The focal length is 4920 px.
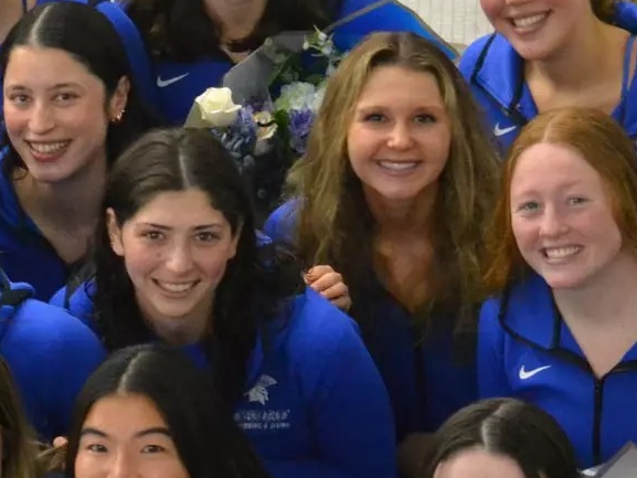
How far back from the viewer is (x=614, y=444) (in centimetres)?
806

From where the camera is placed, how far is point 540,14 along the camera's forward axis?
9.03 meters

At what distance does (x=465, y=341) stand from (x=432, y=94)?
0.43 m

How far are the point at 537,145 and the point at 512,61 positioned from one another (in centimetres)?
132

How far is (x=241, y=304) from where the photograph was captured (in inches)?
326

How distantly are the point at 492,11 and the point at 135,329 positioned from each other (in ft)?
3.56

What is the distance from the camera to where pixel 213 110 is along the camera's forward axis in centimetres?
925

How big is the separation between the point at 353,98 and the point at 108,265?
0.53 meters

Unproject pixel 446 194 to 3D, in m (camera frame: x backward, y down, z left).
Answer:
(-8.67, -0.08, -0.22)

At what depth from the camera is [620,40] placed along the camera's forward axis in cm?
919

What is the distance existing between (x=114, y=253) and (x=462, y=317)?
61cm

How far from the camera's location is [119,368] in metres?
7.35

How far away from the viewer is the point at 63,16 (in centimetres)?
908

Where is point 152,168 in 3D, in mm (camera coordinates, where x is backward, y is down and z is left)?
(-8189, -118, 275)

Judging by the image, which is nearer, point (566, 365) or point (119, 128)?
point (566, 365)

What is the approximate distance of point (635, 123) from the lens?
9022 millimetres

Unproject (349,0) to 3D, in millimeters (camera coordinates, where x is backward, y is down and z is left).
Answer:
(-10060, -486, -63)

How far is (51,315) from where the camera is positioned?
27.5ft

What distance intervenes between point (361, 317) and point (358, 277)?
0.07 metres
